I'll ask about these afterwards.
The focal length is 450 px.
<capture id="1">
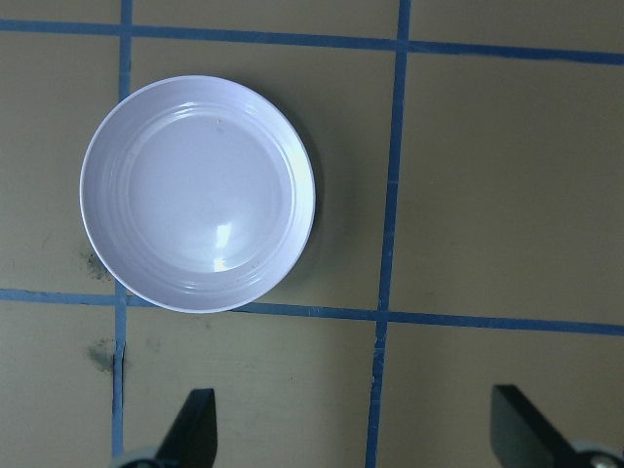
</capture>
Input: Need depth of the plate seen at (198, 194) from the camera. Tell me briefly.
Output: I'd say 40.6 cm.
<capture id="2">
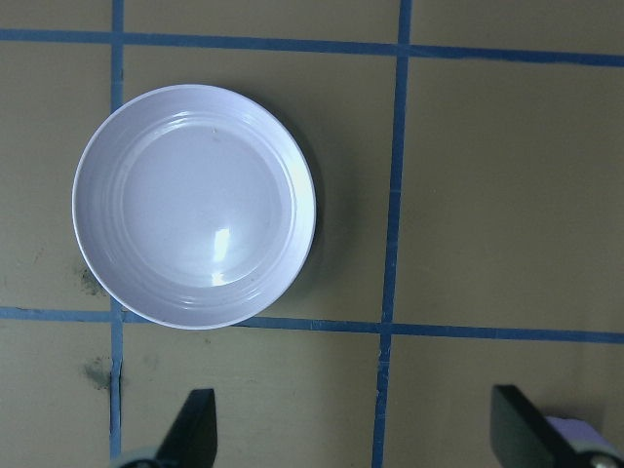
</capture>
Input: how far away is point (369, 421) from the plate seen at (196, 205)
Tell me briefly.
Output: Roughly 25.0 cm in a straight line.
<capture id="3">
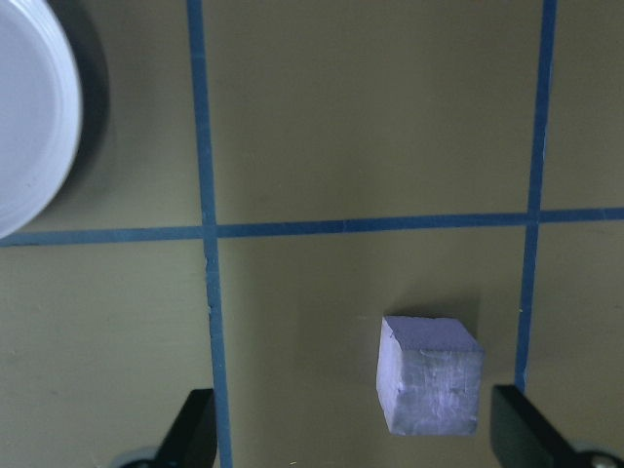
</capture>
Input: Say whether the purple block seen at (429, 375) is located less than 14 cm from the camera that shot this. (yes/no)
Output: no
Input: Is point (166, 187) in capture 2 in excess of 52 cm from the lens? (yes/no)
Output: no
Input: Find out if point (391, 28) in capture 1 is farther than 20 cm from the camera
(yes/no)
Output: yes
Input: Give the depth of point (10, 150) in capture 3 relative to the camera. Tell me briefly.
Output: The camera is 29.4 cm from point (10, 150) in capture 3.
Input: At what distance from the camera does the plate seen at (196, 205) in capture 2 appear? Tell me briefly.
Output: Around 39.3 cm.
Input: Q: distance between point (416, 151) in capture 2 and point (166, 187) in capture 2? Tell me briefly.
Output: It comes to 21.9 cm.
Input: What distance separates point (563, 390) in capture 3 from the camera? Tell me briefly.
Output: Approximately 37.4 cm.
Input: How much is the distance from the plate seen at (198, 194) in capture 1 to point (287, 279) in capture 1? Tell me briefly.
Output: Around 11.1 cm.
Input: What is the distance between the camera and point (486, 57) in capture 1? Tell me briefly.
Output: It's about 39.4 cm away.
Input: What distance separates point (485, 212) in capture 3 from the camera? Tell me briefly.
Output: The depth is 32.8 cm.
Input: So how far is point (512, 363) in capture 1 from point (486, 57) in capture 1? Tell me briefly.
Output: Somewhere around 27.8 cm.
